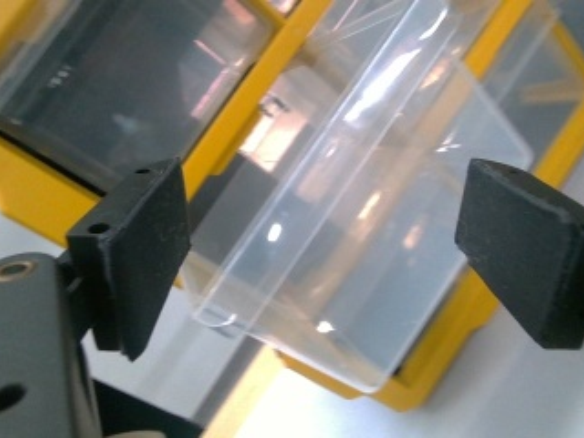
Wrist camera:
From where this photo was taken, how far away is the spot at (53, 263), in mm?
approximately 73 mm

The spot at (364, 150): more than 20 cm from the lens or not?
nope

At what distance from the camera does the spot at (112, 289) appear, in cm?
approximately 7.7 cm

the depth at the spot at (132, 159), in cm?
approximately 18.9 cm

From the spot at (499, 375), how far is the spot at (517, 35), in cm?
approximately 20.3 cm

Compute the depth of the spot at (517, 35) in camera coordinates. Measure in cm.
approximately 23.3 cm

